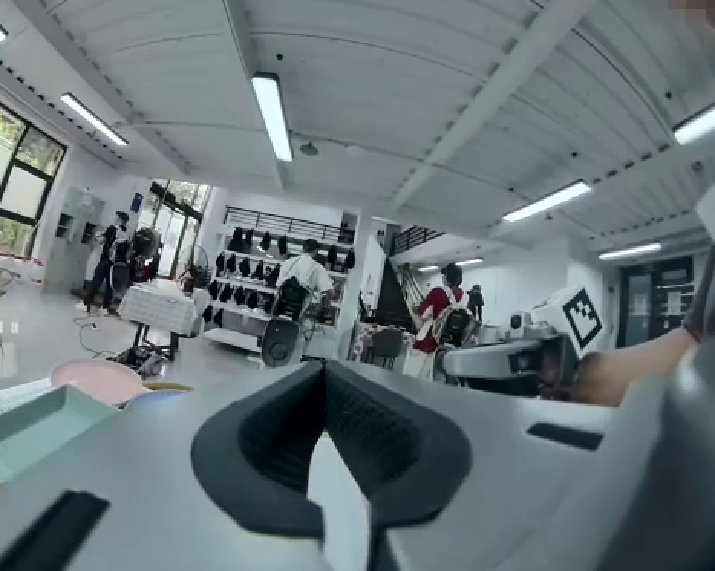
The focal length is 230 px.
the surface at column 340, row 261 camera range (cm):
342
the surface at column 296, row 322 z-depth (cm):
202
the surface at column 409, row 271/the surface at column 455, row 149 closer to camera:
surface at column 455, row 149
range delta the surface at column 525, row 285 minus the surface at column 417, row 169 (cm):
171
